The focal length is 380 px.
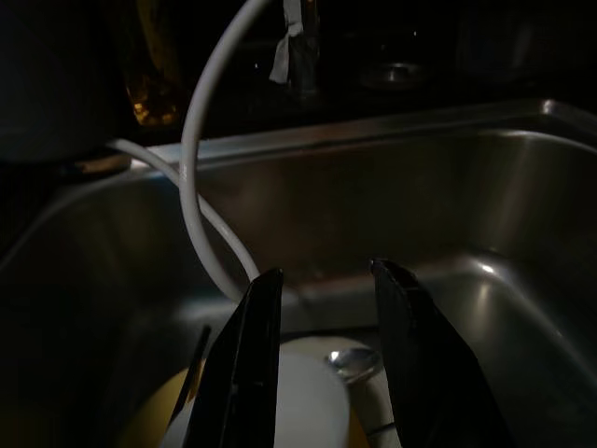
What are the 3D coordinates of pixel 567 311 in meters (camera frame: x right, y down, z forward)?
(0.264, 0.091, 0.363)

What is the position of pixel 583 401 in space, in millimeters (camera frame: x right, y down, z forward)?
(248, 160, 324)

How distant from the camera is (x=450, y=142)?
0.34 m

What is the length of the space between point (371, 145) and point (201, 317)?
24.9cm

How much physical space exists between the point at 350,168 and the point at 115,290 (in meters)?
0.26

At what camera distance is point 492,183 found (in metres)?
0.37

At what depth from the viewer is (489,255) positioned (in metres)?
0.41

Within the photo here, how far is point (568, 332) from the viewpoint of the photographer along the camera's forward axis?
0.36 m

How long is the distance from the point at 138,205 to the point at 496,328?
375mm

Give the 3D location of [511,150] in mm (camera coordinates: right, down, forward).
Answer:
(198, -62, 345)

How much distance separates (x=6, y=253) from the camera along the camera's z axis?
28.0 centimetres

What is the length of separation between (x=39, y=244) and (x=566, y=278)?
474 mm

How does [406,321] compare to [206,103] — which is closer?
[406,321]

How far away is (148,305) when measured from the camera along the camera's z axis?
395mm

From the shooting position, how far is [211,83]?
26.4 centimetres

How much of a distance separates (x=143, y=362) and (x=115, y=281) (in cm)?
8.5

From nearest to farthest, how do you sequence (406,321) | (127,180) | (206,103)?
1. (406,321)
2. (206,103)
3. (127,180)

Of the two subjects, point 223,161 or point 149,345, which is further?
point 149,345

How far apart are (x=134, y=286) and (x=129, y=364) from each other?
7.6 centimetres

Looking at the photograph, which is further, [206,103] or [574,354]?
[574,354]

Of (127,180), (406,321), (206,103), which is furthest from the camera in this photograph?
(127,180)

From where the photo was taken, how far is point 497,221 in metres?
0.39

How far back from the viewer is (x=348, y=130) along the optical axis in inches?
12.97
